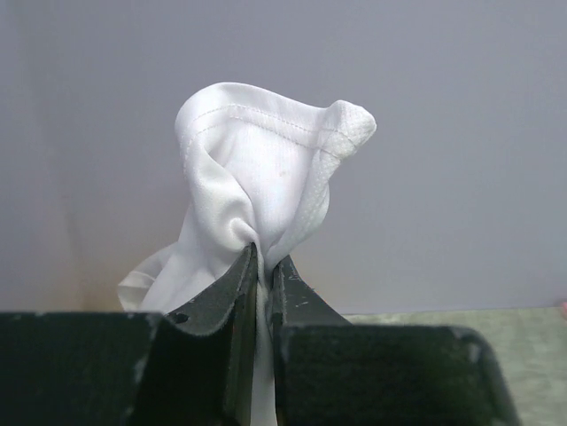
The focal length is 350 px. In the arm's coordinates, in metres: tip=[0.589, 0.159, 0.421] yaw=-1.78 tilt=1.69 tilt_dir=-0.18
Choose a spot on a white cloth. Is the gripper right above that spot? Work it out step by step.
White cloth: pixel (262, 153)
Spot straight below the gripper: (268, 256)
Error right in the image: about -0.011 m
Error up in the image: about 0.024 m
Image right, in the arm's axes = (cos(yaw), sin(yaw)) = (cos(-1.78), sin(-1.78)) = (-0.208, -0.978)
Image up, in the arm's axes = (-sin(yaw), cos(yaw)) = (0.978, -0.208)
Move = error right * image right + error up * image up = -0.011 * (-0.208, -0.978) + 0.024 * (0.978, -0.208) = (0.026, 0.006) m
New position = tip + move = (0.589, 0.159) + (0.026, 0.006) = (0.615, 0.165) m
Length of the move = sqrt(0.026^2 + 0.006^2) = 0.027 m
Lined up (within 0.02 m)? 0.027 >= 0.02, so no
